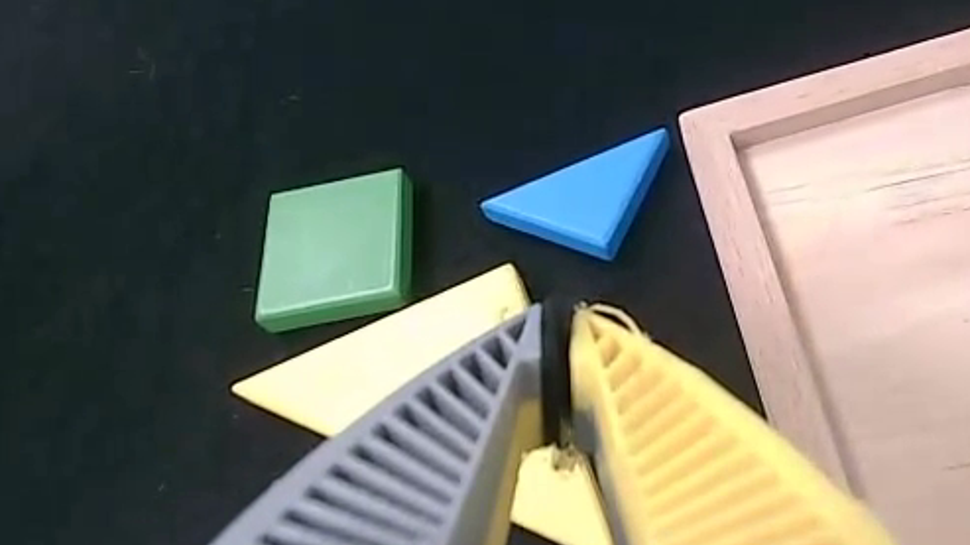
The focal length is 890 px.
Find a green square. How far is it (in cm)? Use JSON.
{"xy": [337, 246], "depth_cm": 20.4}
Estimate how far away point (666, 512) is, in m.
0.089
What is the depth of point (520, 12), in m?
0.243
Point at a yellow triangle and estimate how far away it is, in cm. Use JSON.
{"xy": [392, 355], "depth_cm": 18.7}
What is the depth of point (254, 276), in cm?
21.6
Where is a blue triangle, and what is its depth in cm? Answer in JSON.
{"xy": [589, 195], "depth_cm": 20.1}
